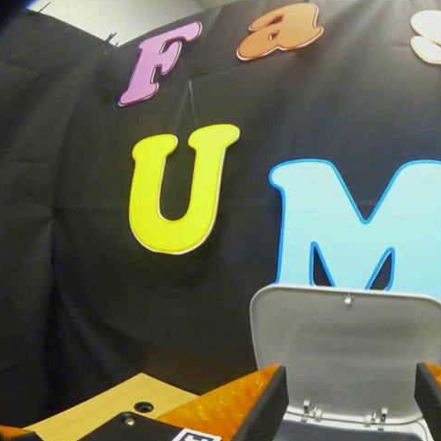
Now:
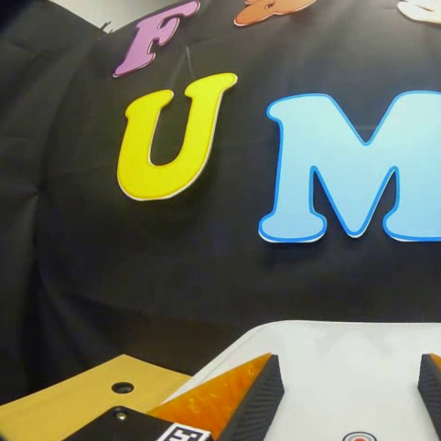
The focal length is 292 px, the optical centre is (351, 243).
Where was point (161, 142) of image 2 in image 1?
[169, 194]
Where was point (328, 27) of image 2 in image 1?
[335, 69]
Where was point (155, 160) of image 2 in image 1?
[165, 213]
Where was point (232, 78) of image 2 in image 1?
[234, 131]
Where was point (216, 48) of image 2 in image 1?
[218, 86]
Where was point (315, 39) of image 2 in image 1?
[320, 84]
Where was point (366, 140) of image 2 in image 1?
[366, 217]
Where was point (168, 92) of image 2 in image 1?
[172, 138]
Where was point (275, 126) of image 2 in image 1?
[278, 194]
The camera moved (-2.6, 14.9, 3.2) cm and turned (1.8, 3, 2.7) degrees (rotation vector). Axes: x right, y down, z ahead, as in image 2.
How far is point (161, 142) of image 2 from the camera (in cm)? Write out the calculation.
Match in image 1: (169, 194)
Lens distortion: too large to triangulate
Depth ≈ 46.7 cm
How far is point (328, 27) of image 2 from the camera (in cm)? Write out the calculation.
Match in image 1: (335, 69)
Lens distortion: too large to triangulate
Depth ≈ 44.7 cm
